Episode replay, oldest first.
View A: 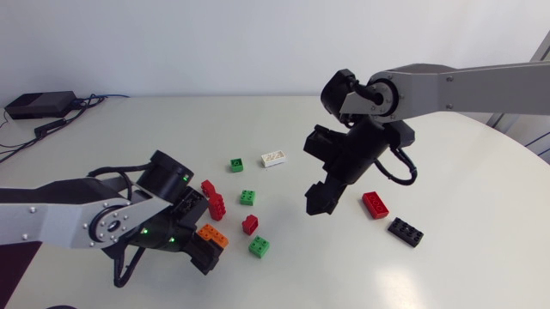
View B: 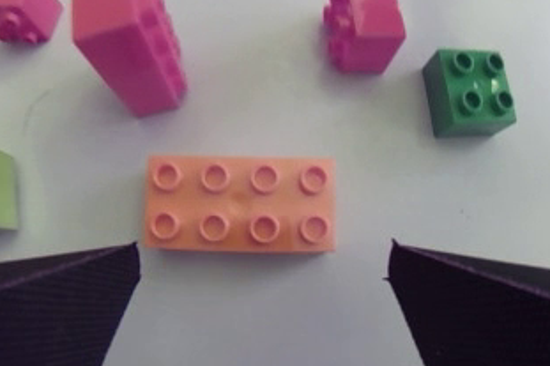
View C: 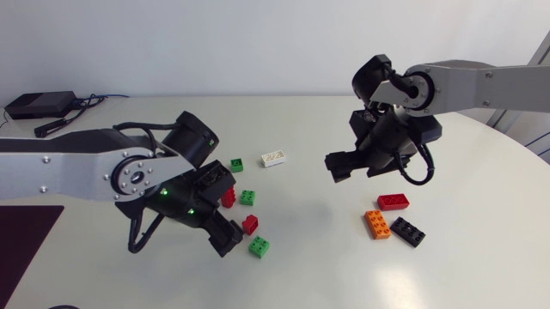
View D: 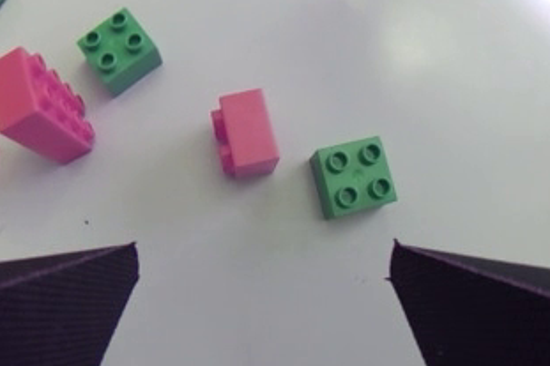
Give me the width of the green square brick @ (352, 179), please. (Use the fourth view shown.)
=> 0.033m
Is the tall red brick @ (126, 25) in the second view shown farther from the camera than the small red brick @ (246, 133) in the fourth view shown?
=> no
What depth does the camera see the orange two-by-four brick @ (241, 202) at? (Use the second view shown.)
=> 0.127m
